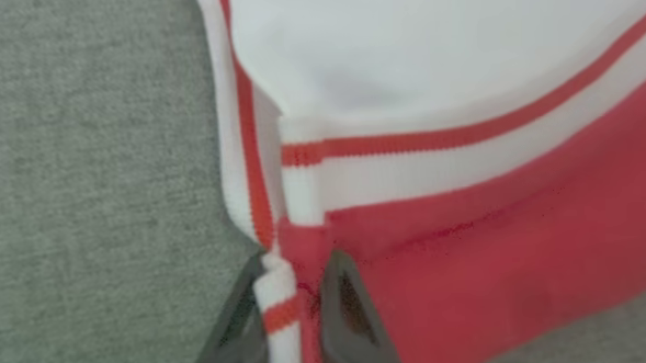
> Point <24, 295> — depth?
Approx. 0.099 metres
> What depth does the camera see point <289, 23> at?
Approx. 0.127 metres
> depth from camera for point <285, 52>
Approx. 0.123 metres
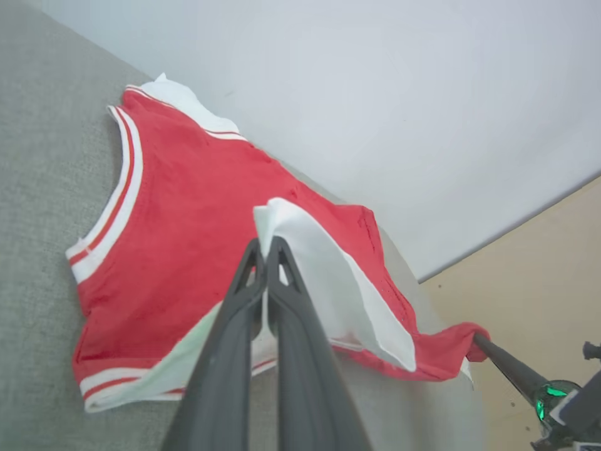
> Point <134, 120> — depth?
Approx. 0.246 metres
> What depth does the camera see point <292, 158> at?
Approx. 0.745 metres
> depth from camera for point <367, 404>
Approx. 0.317 metres
